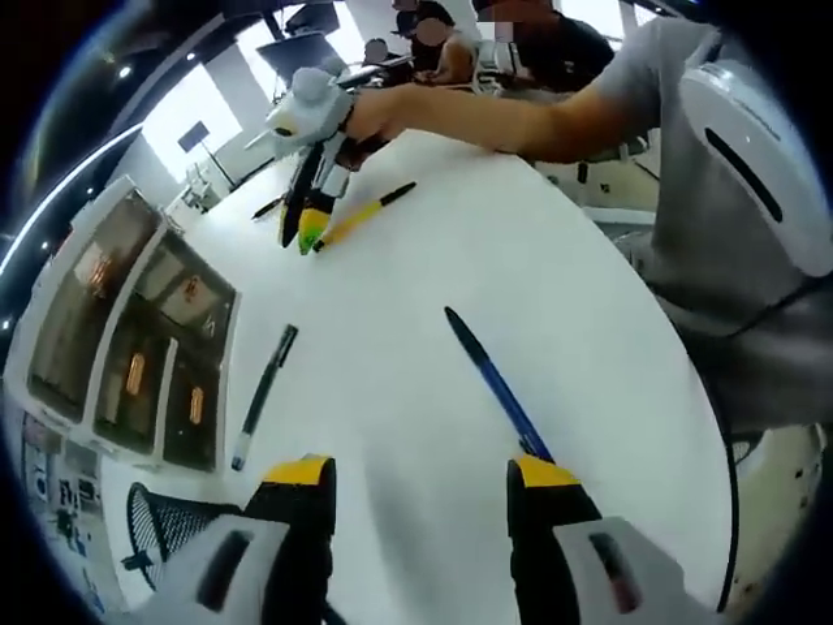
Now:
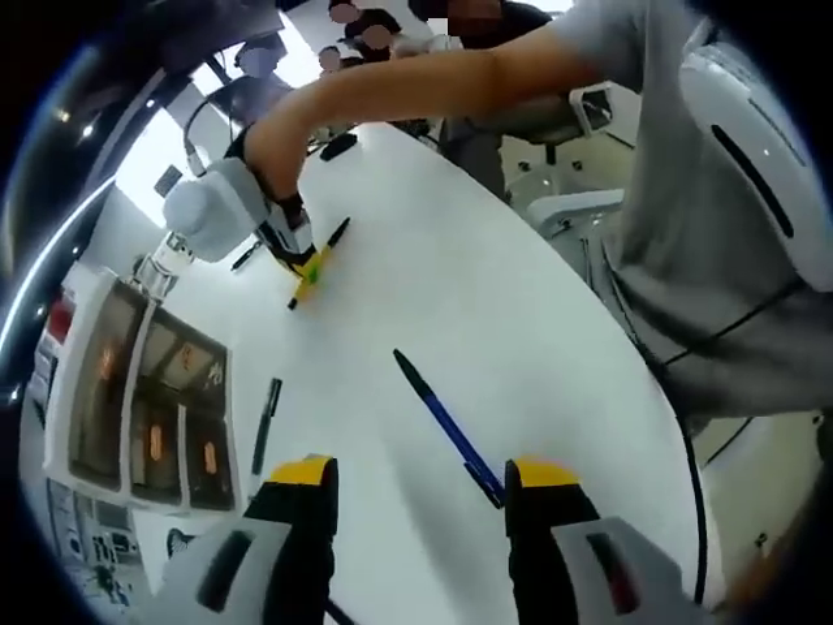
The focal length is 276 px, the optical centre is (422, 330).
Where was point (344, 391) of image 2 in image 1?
[376, 344]
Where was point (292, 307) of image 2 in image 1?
[317, 252]
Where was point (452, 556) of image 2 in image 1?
[487, 547]
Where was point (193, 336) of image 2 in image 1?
[203, 271]
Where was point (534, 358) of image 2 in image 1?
[591, 334]
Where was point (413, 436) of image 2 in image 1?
[457, 402]
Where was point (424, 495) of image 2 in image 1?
[464, 472]
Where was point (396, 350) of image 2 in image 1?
[447, 308]
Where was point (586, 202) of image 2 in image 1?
[614, 217]
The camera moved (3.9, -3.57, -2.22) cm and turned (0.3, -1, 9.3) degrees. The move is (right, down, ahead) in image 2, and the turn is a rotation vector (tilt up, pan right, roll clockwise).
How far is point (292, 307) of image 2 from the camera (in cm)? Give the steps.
Match in image 1: (317, 252)
Lens distortion: too large to triangulate
Depth ≈ 30.7 cm
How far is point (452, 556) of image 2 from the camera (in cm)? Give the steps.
Match in image 1: (487, 547)
Lens distortion: too large to triangulate
Depth ≈ 14.0 cm
